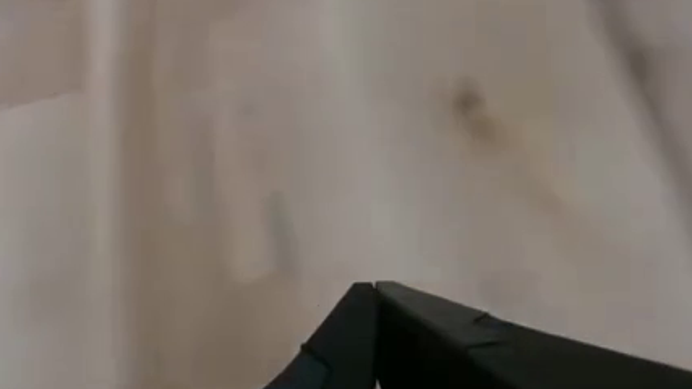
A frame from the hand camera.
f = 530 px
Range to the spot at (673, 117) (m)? around 0.170 meters
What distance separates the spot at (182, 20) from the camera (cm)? around 19.2 centimeters
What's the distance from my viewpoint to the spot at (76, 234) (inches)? around 6.2 inches
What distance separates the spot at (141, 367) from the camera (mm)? around 139 millimeters
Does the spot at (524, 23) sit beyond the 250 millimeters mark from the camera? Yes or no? no
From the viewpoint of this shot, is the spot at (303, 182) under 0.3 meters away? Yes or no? yes
